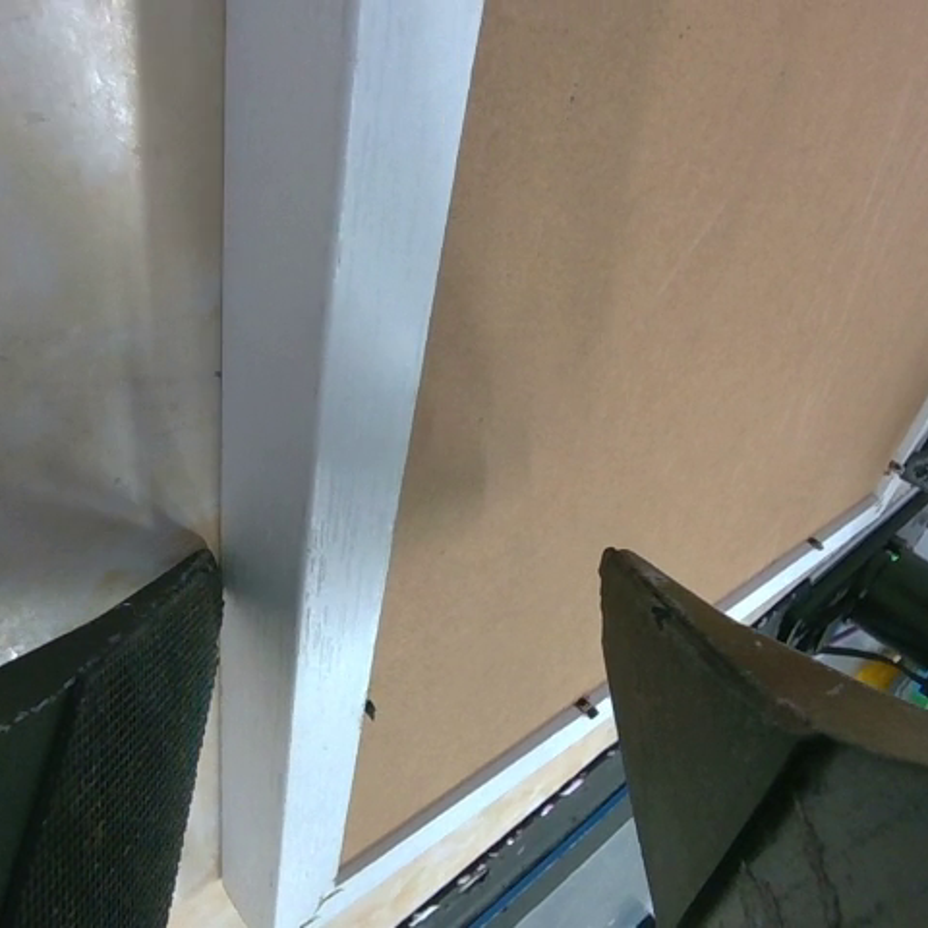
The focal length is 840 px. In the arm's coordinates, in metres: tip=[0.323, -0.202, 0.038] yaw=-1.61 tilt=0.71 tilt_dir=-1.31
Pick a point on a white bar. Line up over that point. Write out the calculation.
White bar: pixel (348, 72)
Going straight down, the gripper lands at: (331, 501)
Error right in the image: about -0.011 m (measured parallel to the ground, though from here the point appears right of the landing spot)
Error up in the image: about 0.086 m
Image right, in the arm's axes = (cos(yaw), sin(yaw)) = (cos(-1.61), sin(-1.61)) = (-0.039, -0.999)
Image up, in the arm's axes = (-sin(yaw), cos(yaw)) = (0.999, -0.039)
Move = error right * image right + error up * image up = -0.011 * (-0.039, -0.999) + 0.086 * (0.999, -0.039) = (0.086, 0.008) m
Goal = tip + move = (0.323, -0.202) + (0.086, 0.008) = (0.409, -0.194) m
Length of the move = sqrt(0.086^2 + 0.008^2) = 0.086 m
Lined up to begin with (within 0.02 m)? 0.086 >= 0.02, so no
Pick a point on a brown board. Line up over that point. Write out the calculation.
Brown board: pixel (754, 178)
Going straight down, the gripper lands at: (331, 501)
Error right in the image: about 0.104 m
Error up in the image: about 0.044 m
Image right, in the arm's axes = (cos(yaw), sin(yaw)) = (cos(-1.61), sin(-1.61)) = (-0.039, -0.999)
Image up, in the arm's axes = (-sin(yaw), cos(yaw)) = (0.999, -0.039)
Move = error right * image right + error up * image up = 0.104 * (-0.039, -0.999) + 0.044 * (0.999, -0.039) = (0.040, -0.106) m
Goal = tip + move = (0.323, -0.202) + (0.040, -0.106) = (0.363, -0.308) m
Length of the move = sqrt(0.040^2 + (-0.106)^2) = 0.113 m
Lined up to begin with (within 0.02 m)? 0.113 >= 0.02, so no
